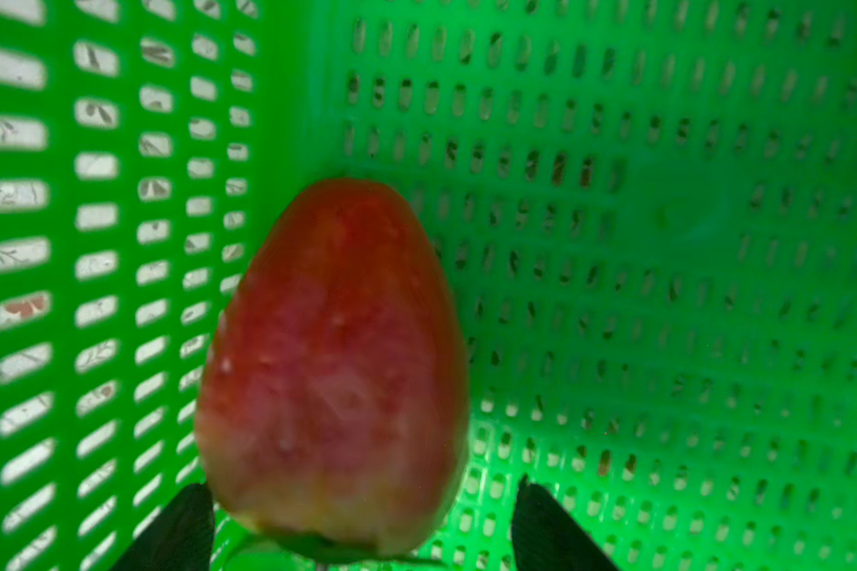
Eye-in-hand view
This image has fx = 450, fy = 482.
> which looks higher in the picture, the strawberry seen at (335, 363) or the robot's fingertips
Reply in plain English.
The strawberry seen at (335, 363) is higher in the picture.
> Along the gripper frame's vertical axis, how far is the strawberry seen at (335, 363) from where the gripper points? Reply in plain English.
The up/down move of the end effector in its own frame that lines it up with the strawberry seen at (335, 363) is 28 mm up.
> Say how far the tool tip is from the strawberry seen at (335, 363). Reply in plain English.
The fingertips are 30 mm from the strawberry seen at (335, 363).
